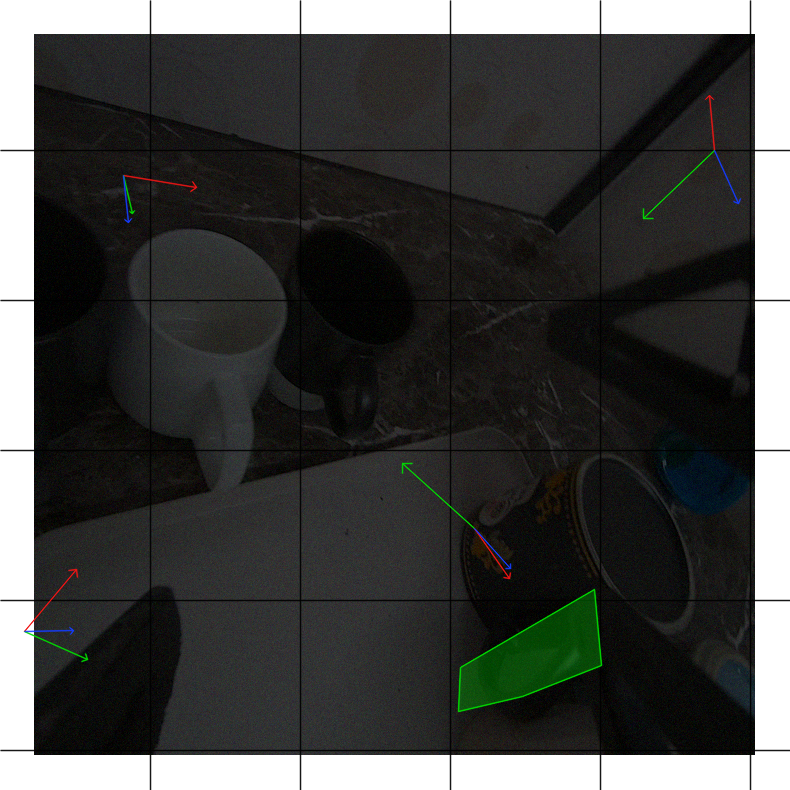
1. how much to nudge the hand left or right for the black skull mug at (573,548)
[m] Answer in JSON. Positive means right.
{"right_m": 0.114}
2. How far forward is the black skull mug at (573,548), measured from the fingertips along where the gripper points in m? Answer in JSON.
{"estimate_m": 0.119}
